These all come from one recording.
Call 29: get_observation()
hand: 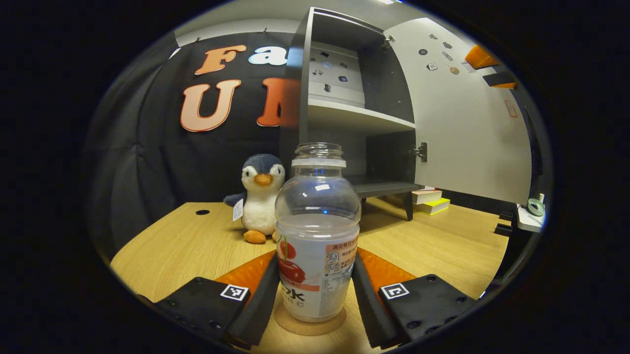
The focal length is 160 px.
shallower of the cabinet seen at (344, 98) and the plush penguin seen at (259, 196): The plush penguin
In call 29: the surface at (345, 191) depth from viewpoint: 10.4 centimetres
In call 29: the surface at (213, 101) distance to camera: 52.7 centimetres
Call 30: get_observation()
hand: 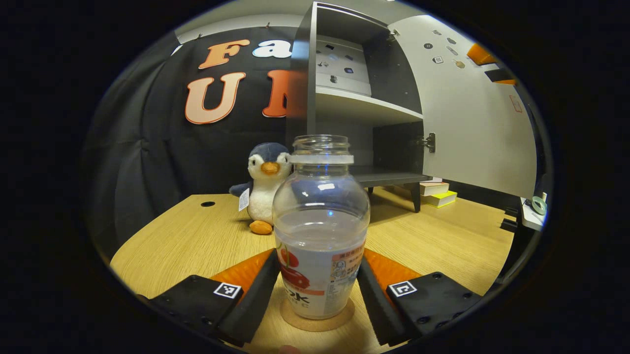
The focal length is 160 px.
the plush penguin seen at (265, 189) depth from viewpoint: 33.6 centimetres
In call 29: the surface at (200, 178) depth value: 57.6 centimetres
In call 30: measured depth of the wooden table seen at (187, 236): 25.8 centimetres
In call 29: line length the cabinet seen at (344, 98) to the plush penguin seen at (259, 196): 53.2 centimetres
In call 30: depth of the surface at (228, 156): 60.0 centimetres
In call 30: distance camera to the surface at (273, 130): 62.1 centimetres
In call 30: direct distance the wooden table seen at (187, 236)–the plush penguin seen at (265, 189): 24.4 centimetres
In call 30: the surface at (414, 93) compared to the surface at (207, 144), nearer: The surface at (414, 93)
